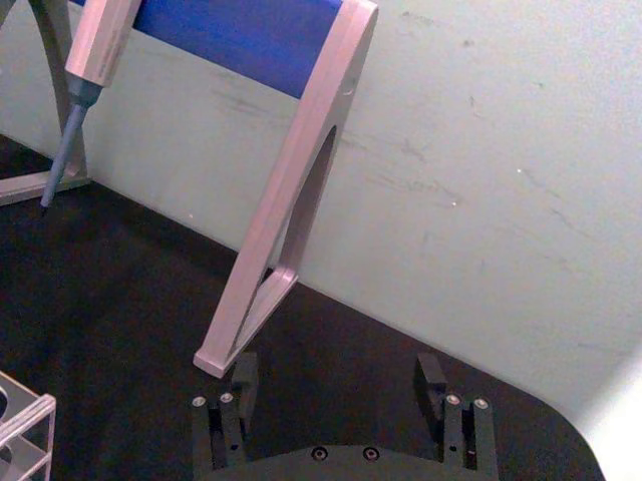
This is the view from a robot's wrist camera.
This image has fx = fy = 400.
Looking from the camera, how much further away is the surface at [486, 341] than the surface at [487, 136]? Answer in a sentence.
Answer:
Behind the surface at [487, 136], at a greater camera distance, sits the surface at [486, 341], by 67 millimeters.
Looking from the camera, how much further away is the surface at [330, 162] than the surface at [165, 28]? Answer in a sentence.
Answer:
Behind the surface at [165, 28], at a greater camera distance, sits the surface at [330, 162], by 65 millimeters.
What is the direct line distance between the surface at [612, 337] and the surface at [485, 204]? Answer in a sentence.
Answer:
The direct distance between the surface at [612, 337] and the surface at [485, 204] works out to 185 millimeters.
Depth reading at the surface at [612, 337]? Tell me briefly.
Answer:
The surface at [612, 337] sits 386 millimeters from the camera.
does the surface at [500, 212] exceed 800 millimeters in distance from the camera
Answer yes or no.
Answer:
No.
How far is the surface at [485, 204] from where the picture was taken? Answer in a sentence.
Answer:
In this image, the depth of the surface at [485, 204] is roughly 376 millimeters.
